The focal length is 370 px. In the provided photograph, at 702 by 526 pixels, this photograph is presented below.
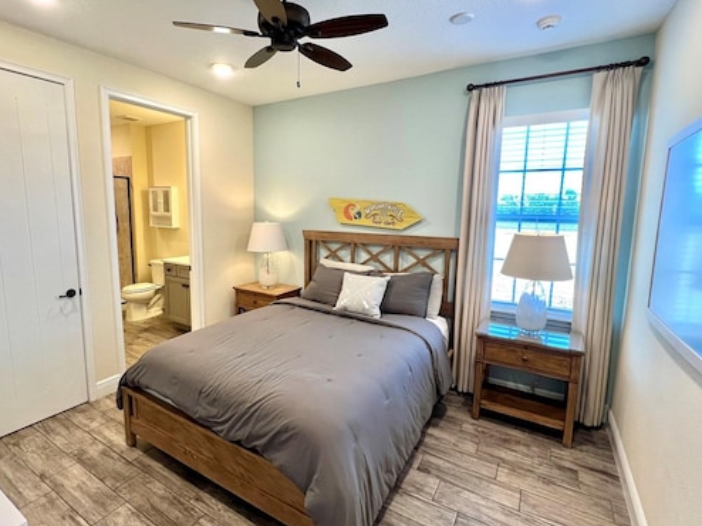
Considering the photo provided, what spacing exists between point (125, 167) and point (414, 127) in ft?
13.4

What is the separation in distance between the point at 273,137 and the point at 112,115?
6.87ft

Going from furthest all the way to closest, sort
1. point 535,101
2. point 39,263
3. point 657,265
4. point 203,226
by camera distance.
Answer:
1. point 203,226
2. point 535,101
3. point 39,263
4. point 657,265

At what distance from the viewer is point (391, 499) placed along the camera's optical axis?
2.11 m

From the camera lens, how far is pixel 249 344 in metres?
2.36

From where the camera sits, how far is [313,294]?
350cm

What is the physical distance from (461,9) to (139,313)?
5.05 meters

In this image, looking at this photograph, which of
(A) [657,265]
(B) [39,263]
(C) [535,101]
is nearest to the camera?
(A) [657,265]

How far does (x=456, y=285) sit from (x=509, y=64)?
1794 mm

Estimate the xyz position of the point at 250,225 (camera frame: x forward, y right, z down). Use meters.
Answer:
(4.40, -1.26, -0.47)

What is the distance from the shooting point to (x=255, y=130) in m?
4.26

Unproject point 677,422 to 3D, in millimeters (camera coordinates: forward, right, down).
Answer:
(1675, 1325, 657)

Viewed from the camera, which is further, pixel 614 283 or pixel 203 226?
pixel 203 226

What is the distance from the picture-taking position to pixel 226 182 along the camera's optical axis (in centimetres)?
394

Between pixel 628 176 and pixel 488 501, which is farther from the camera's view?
pixel 628 176

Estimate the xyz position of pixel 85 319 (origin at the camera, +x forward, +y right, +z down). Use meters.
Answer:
(2.73, -2.13, 0.45)

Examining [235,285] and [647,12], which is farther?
[235,285]

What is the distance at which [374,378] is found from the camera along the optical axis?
6.66 feet

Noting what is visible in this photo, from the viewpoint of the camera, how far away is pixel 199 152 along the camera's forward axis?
3553mm

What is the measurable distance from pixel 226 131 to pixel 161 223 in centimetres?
194

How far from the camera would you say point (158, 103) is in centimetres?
308

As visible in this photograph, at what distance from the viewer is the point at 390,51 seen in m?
2.78

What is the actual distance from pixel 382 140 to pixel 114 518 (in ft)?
11.2
